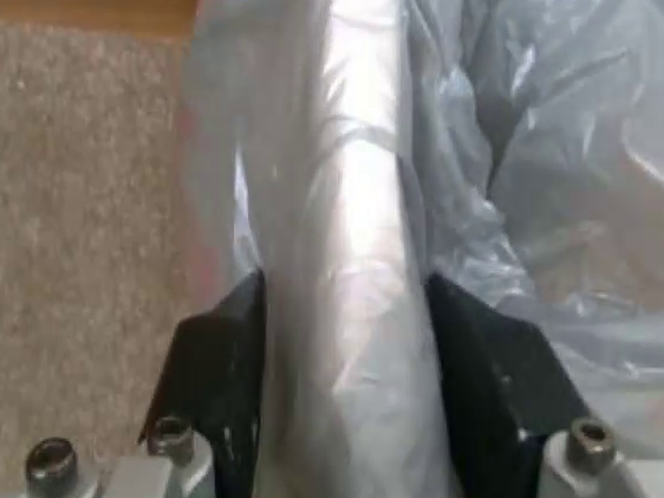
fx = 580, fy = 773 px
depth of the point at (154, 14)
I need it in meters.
Looks like 0.40 meters.
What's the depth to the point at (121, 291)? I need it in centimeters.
The depth is 35 centimeters.
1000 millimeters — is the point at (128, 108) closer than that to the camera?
yes
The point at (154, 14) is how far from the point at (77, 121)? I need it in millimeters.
Looks like 77 millimeters.
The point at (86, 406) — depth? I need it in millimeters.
It's roughly 317 millimeters from the lens.
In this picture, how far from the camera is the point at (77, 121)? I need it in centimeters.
38 centimeters or so.
